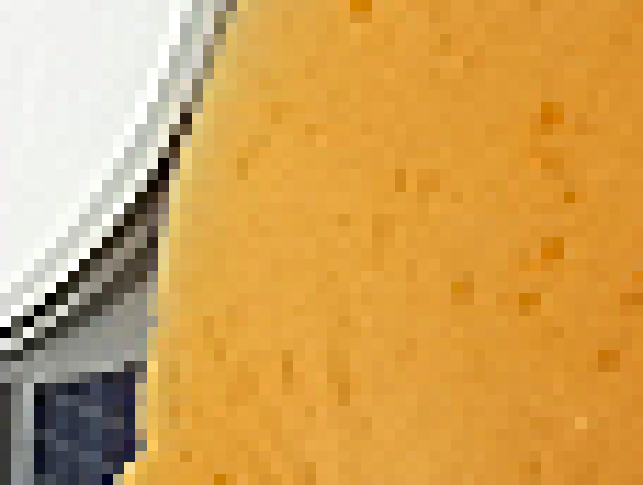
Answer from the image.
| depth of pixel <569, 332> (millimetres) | 93 |
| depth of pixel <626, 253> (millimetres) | 90 |
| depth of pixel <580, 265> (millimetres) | 92 |
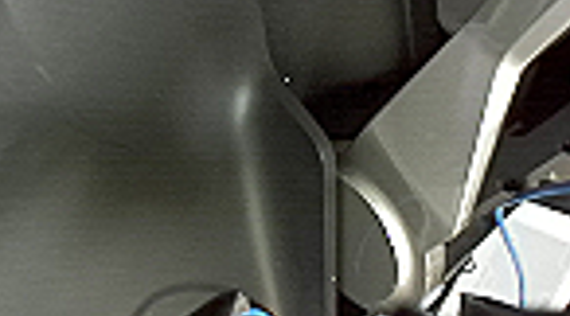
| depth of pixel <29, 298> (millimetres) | 156 |
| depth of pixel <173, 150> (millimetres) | 186 |
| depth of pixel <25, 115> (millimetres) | 145 |
